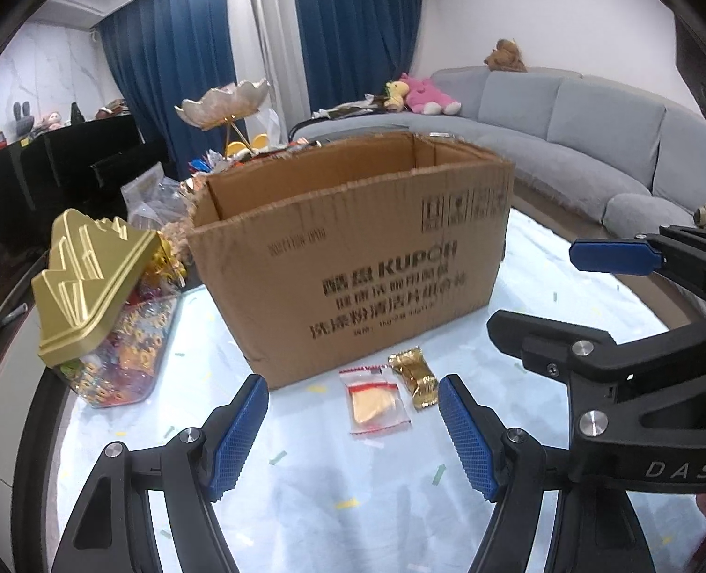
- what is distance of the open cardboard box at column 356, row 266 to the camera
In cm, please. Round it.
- Around 18 centimeters.
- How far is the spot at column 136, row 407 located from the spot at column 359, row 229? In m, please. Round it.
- It's about 0.28 meters.
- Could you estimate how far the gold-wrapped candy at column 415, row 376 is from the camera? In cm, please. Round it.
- The camera is 21 centimeters from the gold-wrapped candy at column 415, row 376.
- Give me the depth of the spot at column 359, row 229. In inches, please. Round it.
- About 6 inches from the camera.
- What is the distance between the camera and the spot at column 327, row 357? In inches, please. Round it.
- 9 inches or so.
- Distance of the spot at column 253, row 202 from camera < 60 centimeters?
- Yes.
